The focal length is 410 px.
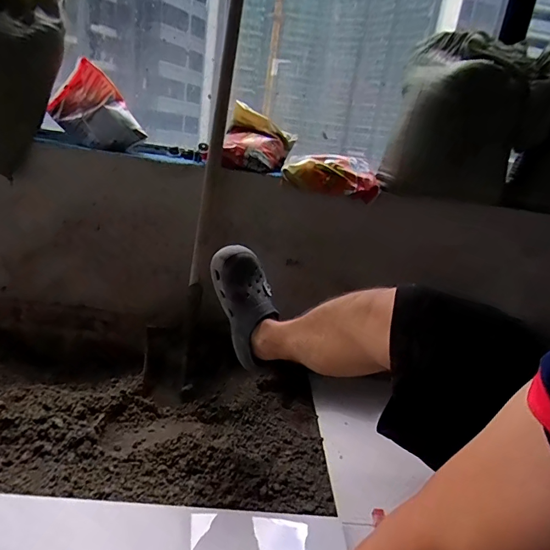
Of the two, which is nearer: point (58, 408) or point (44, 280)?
point (58, 408)

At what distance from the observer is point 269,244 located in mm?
1125

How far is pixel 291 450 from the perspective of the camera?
899 mm

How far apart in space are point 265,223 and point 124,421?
59.5 centimetres

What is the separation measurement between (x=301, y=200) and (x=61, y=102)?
2.264 ft

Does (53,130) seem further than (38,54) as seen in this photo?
Yes

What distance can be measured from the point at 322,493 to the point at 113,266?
79.6 centimetres

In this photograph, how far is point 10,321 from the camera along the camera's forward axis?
1181mm

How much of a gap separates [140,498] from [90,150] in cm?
79.5

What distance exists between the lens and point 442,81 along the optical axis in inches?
39.60

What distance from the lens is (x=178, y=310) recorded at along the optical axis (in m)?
1.22

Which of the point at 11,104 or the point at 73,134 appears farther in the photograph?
the point at 73,134

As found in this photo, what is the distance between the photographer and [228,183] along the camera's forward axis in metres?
1.04

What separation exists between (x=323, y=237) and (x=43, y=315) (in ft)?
2.72

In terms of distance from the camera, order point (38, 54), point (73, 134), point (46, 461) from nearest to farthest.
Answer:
point (46, 461) < point (38, 54) < point (73, 134)

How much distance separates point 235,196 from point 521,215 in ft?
2.53

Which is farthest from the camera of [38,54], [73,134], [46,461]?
[73,134]

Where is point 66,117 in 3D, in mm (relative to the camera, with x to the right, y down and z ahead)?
(-558, -421, 1090)

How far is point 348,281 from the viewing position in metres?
1.16

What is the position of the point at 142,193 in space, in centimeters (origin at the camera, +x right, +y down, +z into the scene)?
(-33.9, -20.9, 104.1)

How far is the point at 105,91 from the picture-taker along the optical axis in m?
1.04

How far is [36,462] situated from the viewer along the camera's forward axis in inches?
31.24

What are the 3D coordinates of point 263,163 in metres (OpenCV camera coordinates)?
(-0.029, -0.287, 1.044)
